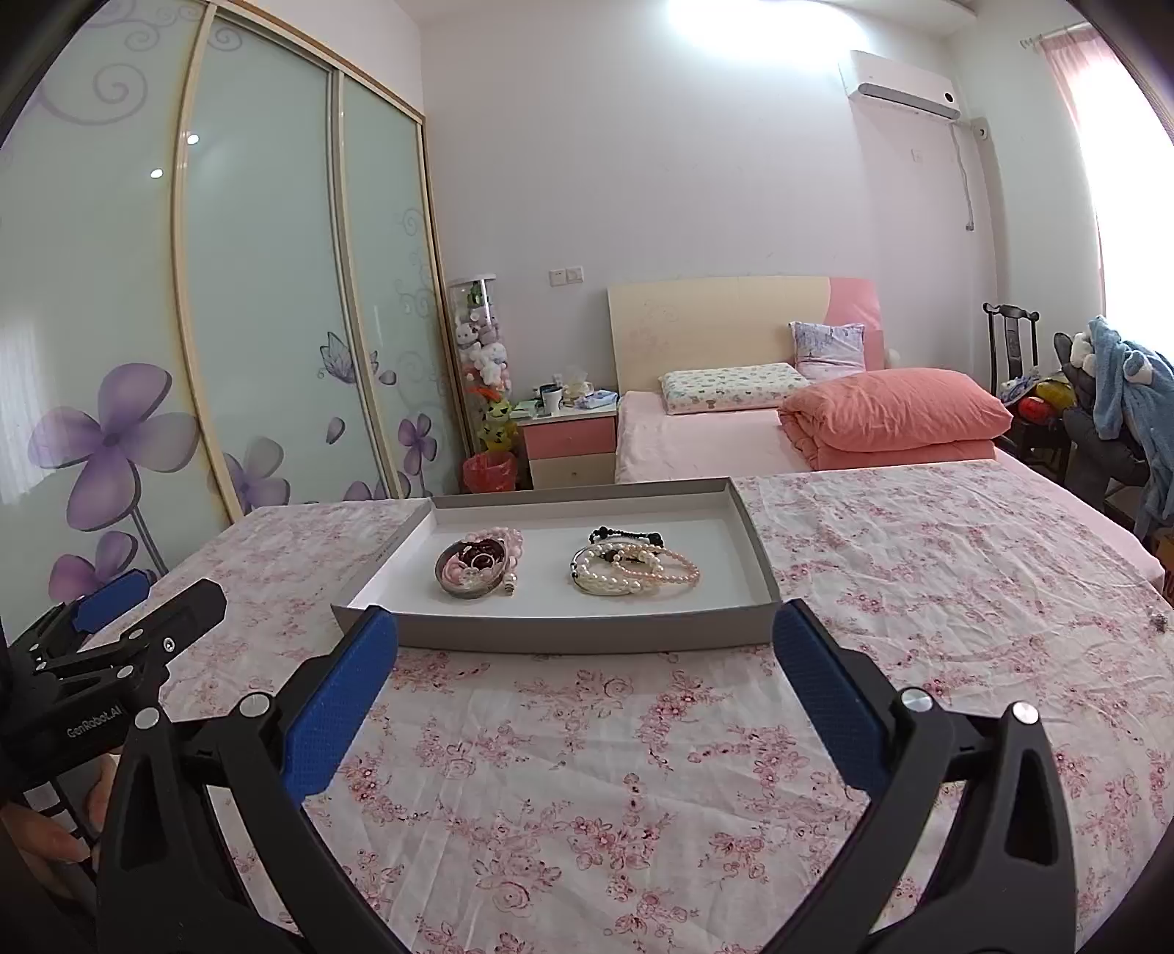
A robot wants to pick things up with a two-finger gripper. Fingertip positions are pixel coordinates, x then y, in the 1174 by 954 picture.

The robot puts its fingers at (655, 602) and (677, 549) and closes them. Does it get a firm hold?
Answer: Yes

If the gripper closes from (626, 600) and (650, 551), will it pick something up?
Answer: Yes

